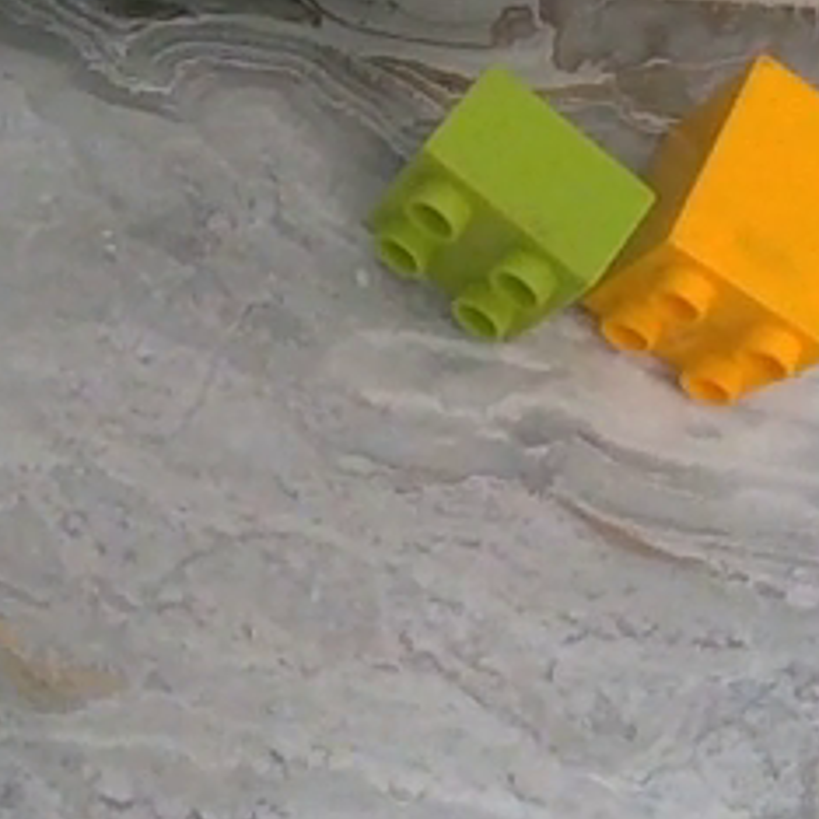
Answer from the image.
Question: In a horizontally flipped copy of this photo, which side of the lime green brick at (509, 201) would the orange-yellow brick at (761, 225) be on: left or right?
Answer: left

Question: Which side of the frame, right or left, would you cut away to lose the orange-yellow brick at (761, 225) while keeping the lime green brick at (509, 201)?
Answer: right

